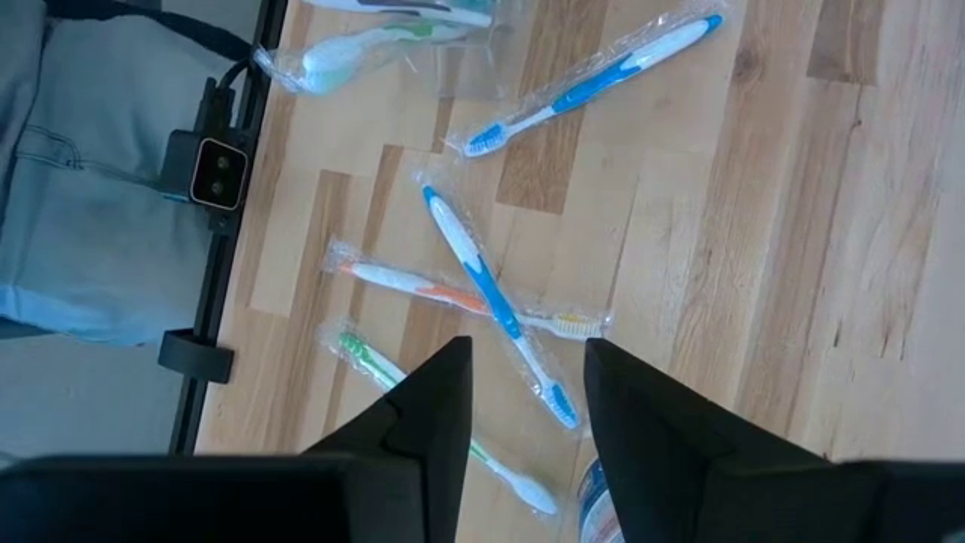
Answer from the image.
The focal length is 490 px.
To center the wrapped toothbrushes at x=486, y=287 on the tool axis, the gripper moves 0.3 in left and 2.6 in down.
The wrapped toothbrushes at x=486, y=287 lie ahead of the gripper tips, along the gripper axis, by 8.0 in.
